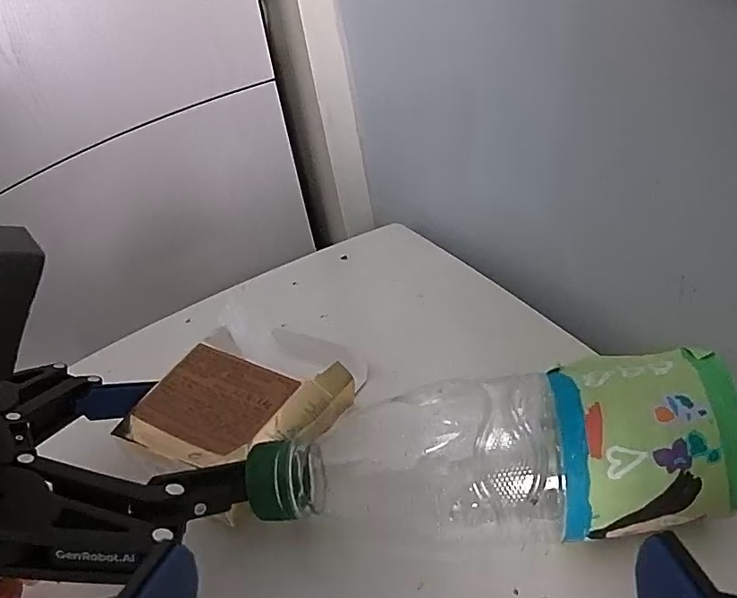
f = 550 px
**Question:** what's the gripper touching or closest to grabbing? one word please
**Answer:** bottle

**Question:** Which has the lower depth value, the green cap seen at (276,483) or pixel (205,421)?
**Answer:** green cap seen at (276,483)

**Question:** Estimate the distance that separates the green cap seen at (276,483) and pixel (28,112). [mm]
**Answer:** 388

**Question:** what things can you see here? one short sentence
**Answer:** there's a clear plastic bottle with a green cap and a decorated green wrap, a brown and yellow package, a white table and parts of a black gripper.

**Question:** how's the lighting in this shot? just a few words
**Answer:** a bit dim and grayish

